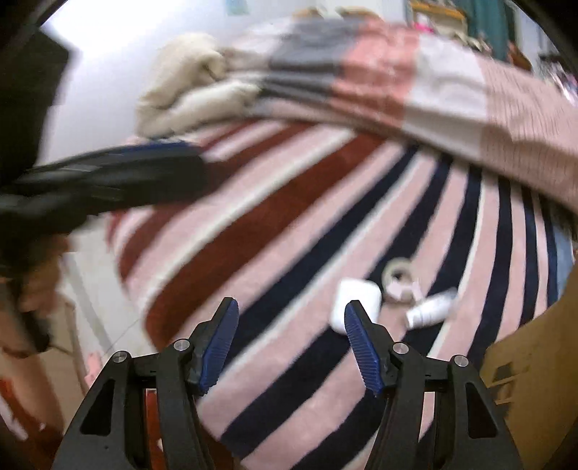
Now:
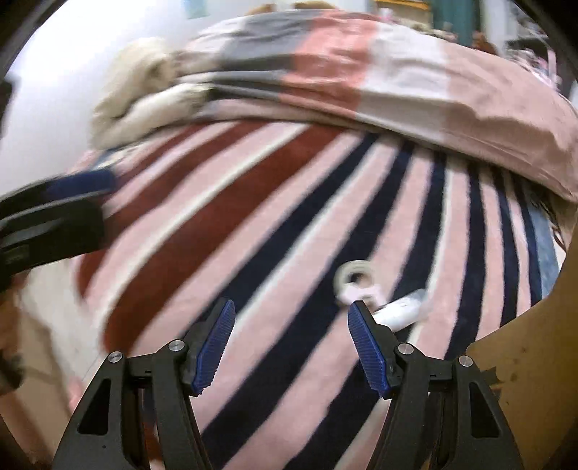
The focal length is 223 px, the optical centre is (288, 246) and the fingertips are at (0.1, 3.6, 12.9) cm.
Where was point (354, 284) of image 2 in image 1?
[397, 281]
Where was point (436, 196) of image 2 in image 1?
[470, 209]
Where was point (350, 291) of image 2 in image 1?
[394, 287]
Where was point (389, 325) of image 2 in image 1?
[424, 319]
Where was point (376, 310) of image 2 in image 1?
[413, 305]
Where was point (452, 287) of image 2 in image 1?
[478, 291]
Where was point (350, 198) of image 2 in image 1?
[396, 204]
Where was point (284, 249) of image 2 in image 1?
[338, 244]
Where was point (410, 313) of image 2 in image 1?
[442, 311]
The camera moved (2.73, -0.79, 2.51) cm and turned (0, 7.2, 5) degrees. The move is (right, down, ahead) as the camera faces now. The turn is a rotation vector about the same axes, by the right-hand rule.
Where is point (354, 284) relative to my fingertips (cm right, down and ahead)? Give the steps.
In image 1: (397, 281)
Lens distortion: too large to triangulate
Estimated depth ≈ 18.6 cm
Right of the camera ≈ 5.8 cm
Down from the camera ≈ 3.3 cm
Offset = (right, down, depth) - fingertips = (5.8, 3.3, 18.6) - (0.1, 3.6, 12.9) = (5.7, -0.3, 5.7) cm
Between the fingers? no
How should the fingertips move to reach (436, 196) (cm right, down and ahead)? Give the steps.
In image 1: (470, 209)
Lens distortion: too large to triangulate
Estimated depth ≈ 25.0 cm
Right of the camera ≈ 20.2 cm
Down from the camera ≈ -6.8 cm
Offset = (right, down, depth) - fingertips = (20.2, -6.8, 25.0) - (0.1, 3.6, 12.9) = (20.1, -10.4, 12.1) cm
Between the fingers? no
